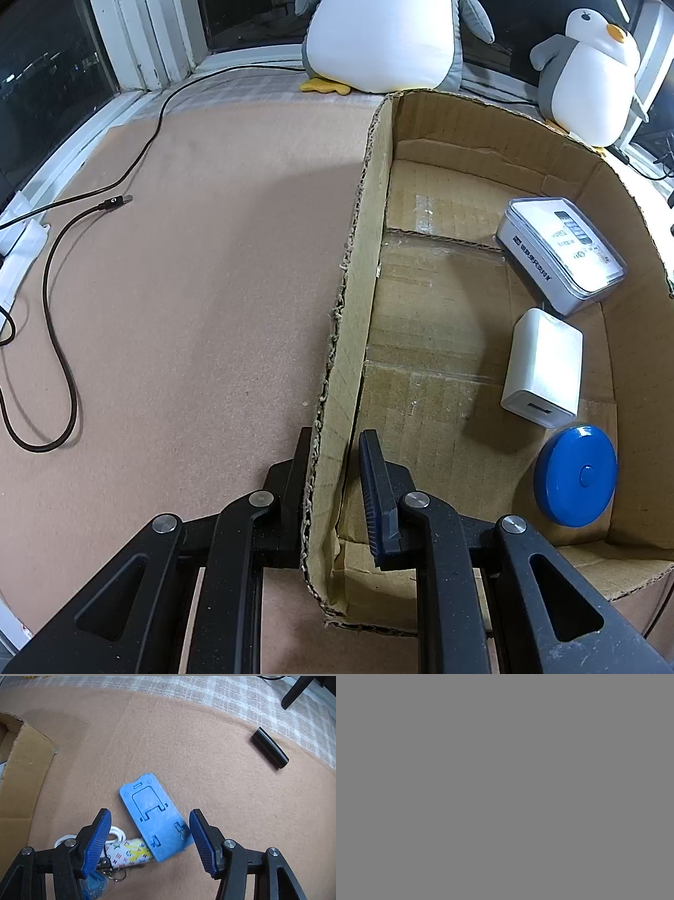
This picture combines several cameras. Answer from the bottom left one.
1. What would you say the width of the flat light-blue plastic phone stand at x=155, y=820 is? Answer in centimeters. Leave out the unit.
3.7
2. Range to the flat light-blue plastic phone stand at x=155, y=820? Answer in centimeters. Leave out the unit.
13.0
